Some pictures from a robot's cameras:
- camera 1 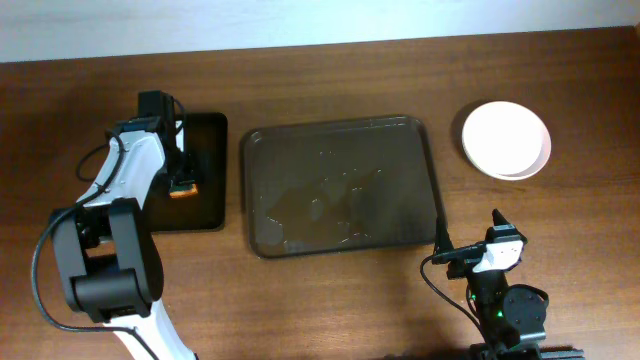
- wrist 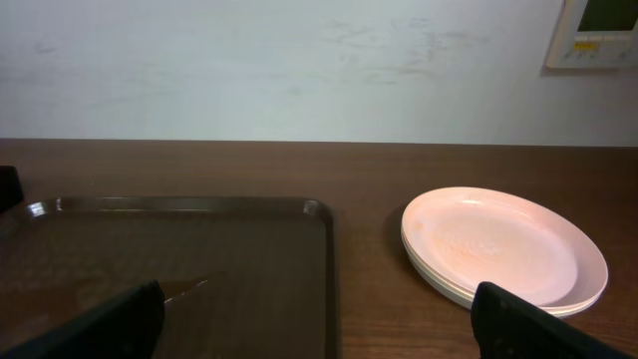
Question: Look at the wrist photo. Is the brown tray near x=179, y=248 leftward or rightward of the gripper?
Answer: left

